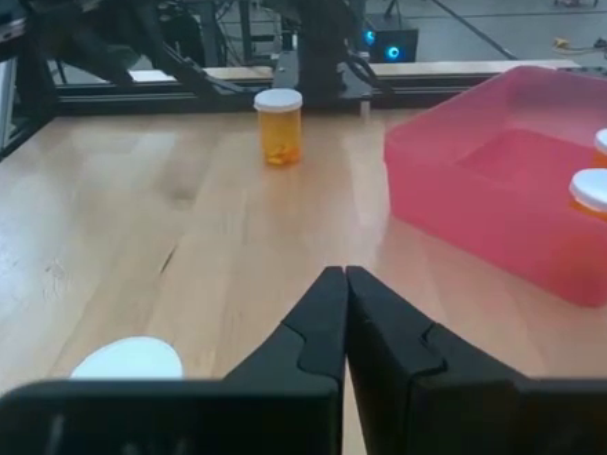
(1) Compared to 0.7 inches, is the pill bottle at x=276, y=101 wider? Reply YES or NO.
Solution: YES
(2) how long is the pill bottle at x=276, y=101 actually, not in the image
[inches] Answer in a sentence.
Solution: Along its longest axis, the pill bottle at x=276, y=101 measures 2.9 inches.
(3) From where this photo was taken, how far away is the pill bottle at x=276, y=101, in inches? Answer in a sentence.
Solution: From the lens, the pill bottle at x=276, y=101 is about 16.8 inches away.
